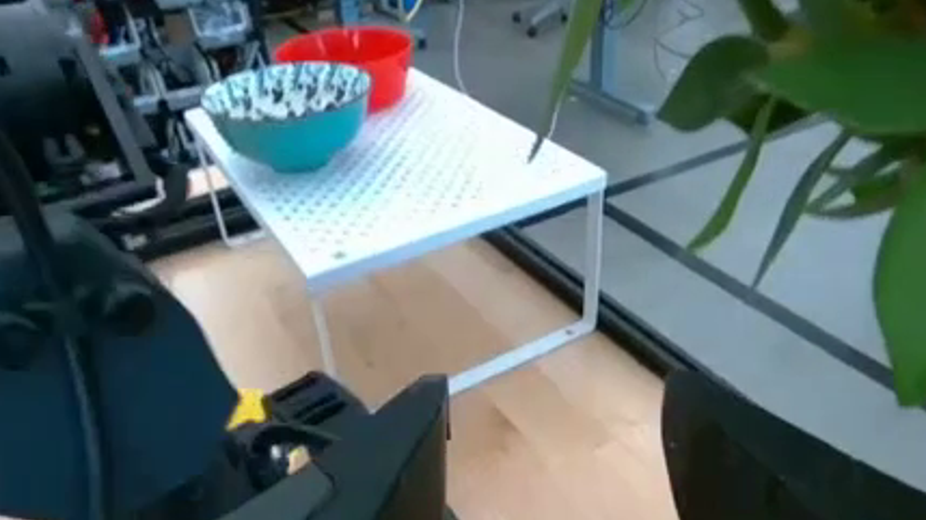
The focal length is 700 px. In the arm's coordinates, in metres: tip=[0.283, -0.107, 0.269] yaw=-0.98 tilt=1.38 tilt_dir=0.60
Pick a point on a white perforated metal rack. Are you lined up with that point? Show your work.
White perforated metal rack: pixel (432, 180)
Where the gripper would land if lowered vertically: below the picture
Gap right in the picture ≈ -0.056 m
Gap up in the picture ≈ 0.367 m
Picture right, in the arm's axes = (cos(yaw), sin(yaw)) = (cos(-0.98), sin(-0.98)) = (0.557, -0.830)
Picture up, in the arm's axes = (-sin(yaw), cos(yaw)) = (0.830, 0.557)
Move = gap right × picture right + gap up × picture up = -0.056 × (0.557, -0.830) + 0.367 × (0.830, 0.557) = (0.273, 0.251) m
New position = tip + move = (0.283, -0.107) + (0.273, 0.251) = (0.556, 0.144) m
Distance to move = √(0.273² + 0.251²) = 0.371 m
Lined up (within 0.02 m)? 0.371 ≥ 0.02, so no
